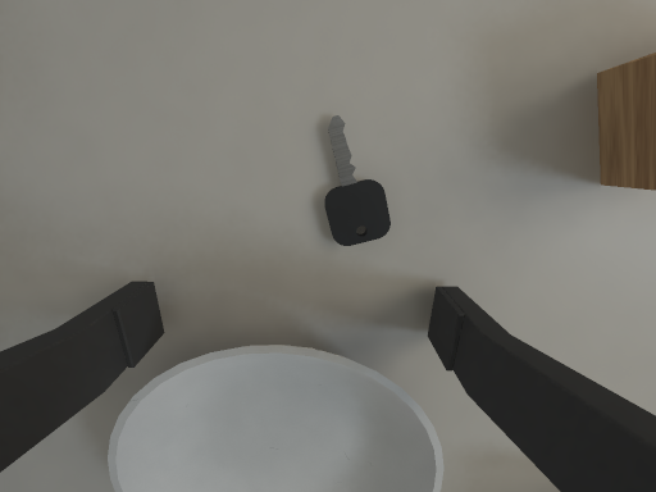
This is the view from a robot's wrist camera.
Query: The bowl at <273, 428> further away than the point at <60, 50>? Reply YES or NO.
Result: YES
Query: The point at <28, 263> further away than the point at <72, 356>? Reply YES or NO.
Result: YES
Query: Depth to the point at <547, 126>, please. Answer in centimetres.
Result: 9.3
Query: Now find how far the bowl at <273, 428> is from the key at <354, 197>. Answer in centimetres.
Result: 11.2
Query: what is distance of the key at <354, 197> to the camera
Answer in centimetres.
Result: 9.5
